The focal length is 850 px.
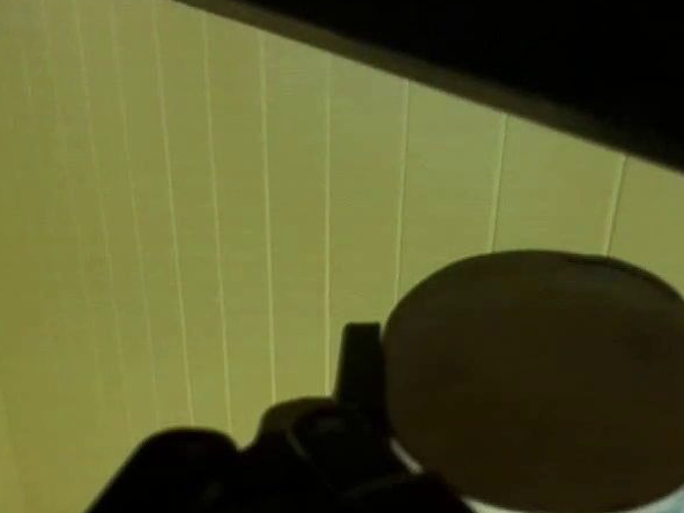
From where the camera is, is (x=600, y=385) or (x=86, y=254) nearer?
(x=600, y=385)

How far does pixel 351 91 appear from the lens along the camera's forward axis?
0.612 metres

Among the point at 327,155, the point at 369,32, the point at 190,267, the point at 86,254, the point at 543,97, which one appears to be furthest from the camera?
the point at 86,254

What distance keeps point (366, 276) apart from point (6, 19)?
0.624 metres

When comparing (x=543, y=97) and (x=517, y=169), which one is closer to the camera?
(x=543, y=97)

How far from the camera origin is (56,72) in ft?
3.191

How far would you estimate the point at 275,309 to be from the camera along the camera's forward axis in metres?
0.785

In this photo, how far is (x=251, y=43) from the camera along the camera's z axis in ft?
2.237

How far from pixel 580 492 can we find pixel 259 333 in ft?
2.323

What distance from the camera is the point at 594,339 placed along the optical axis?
144mm

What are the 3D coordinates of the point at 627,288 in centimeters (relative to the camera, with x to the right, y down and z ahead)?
(5.3, 0.6, 15.4)

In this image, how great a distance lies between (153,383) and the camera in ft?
3.445

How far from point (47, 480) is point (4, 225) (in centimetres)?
52.5

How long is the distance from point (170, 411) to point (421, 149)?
0.594 m

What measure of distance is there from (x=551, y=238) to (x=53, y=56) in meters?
0.671

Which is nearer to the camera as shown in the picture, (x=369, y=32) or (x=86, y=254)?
(x=369, y=32)

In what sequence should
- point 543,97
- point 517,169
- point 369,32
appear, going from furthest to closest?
point 517,169 → point 369,32 → point 543,97

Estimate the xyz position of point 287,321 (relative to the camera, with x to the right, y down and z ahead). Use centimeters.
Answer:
(-5.0, 6.0, 77.8)

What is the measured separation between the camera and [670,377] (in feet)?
0.449

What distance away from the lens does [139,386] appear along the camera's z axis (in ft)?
3.557

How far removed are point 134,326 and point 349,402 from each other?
3.085 ft

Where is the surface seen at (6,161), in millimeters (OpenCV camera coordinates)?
(-457, -130, 1179)

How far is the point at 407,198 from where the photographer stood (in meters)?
0.603
